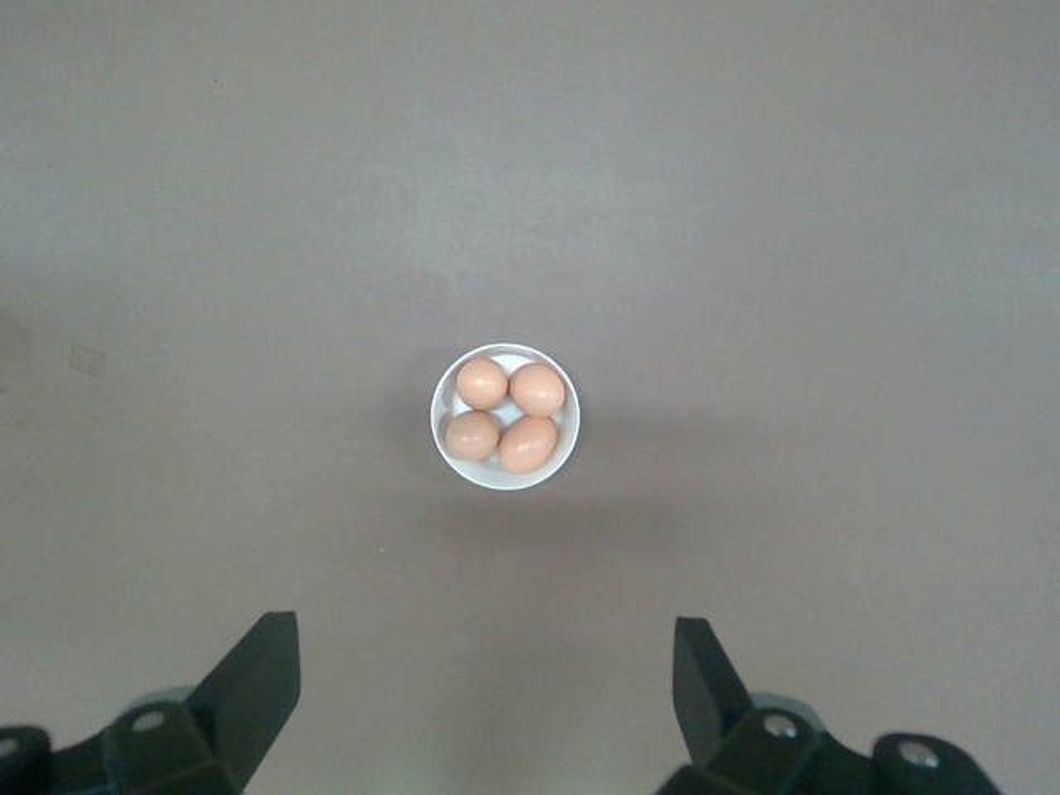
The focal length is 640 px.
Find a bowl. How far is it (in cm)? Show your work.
Location: (487, 472)
Edges: (431, 416), (578, 416)
Apparent size = 578 - 431 = 147 px
Actual size: about 12.0 cm
Distance from the camera = focal length * actual size / apparent size = 640 * 12.0 / 147 = 52.2 cm
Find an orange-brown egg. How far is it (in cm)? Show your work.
Location: (472, 434)
Edges: (446, 435), (499, 435)
Apparent size = 499 - 446 = 53 px
Actual size: about 4.2 cm
Distance from the camera = focal length * actual size / apparent size = 640 * 4.2 / 53 = 50.7 cm
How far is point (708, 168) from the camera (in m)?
0.526
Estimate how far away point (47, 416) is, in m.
0.561
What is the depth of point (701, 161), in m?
0.525
